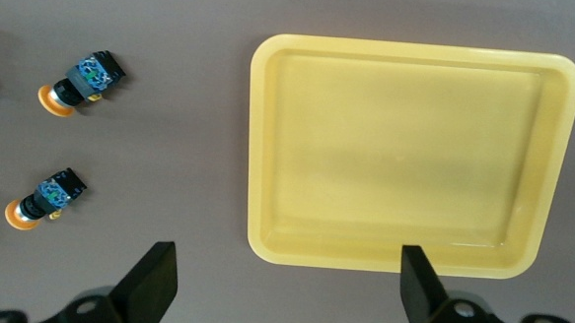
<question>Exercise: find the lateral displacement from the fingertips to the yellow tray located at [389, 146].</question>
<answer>Right by 93 mm.</answer>
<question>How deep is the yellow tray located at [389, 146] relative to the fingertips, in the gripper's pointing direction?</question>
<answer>267 mm.</answer>
